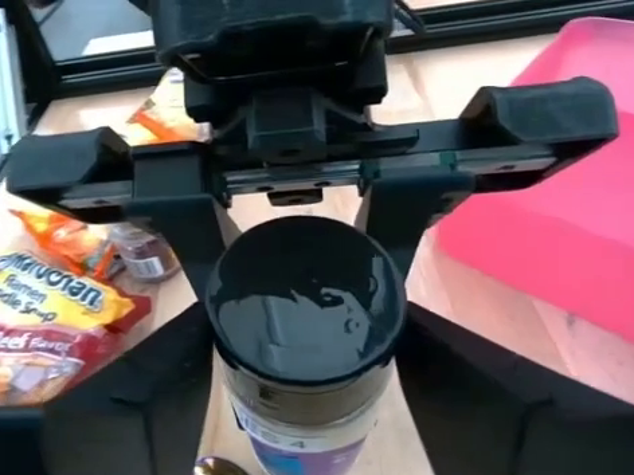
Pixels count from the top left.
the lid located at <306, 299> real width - 4.3 cm
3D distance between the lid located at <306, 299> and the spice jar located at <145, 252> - 20.4 cm
